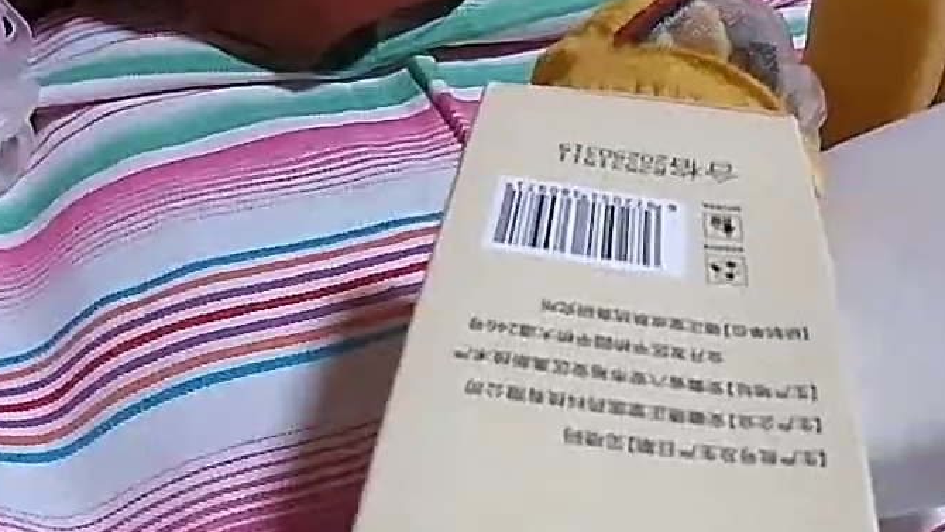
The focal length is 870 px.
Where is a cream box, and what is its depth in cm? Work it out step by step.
Pixel: (614, 426)
Endpoints: (376, 438), (876, 501)
Apparent size = √((876 − 376)² + (501 − 438)²) = 504 px
Actual size ≈ 4.9 cm
Distance = focal length × actual size / apparent size = 870 × 4.9 / 504 = 8.5 cm
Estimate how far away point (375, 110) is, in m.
0.209
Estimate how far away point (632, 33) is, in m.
0.166
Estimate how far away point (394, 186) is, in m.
0.189
